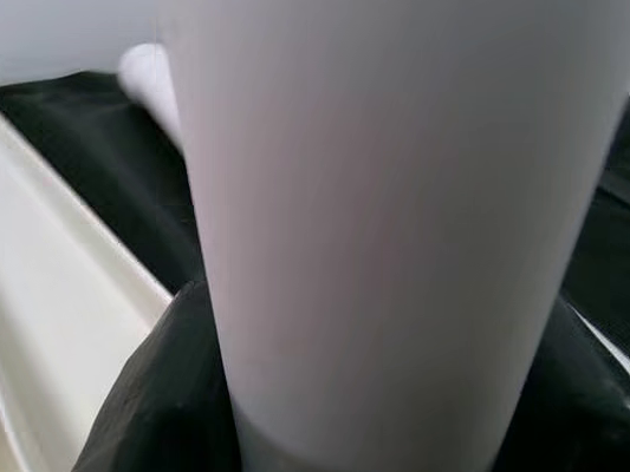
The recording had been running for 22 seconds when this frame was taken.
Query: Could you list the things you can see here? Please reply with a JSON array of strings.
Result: ["large smooth white tapered object", "smaller white rounded object", "black gripper fingers", "dark surface", "off-white edged panel"]
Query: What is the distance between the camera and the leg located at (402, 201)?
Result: 4.9 cm, roughly.
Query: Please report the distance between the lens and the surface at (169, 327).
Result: It's about 6.6 cm away.
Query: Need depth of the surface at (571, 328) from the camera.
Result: Roughly 6.5 cm.
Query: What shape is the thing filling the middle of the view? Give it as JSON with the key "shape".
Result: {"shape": "tapered cylinder"}
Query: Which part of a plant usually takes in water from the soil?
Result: The roots
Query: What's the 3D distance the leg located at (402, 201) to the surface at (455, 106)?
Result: Close to 1.1 cm.
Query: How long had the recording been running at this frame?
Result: It had been running for 22 seconds.
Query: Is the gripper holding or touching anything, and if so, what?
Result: It appears to have a large, smooth white object between its black fingers.
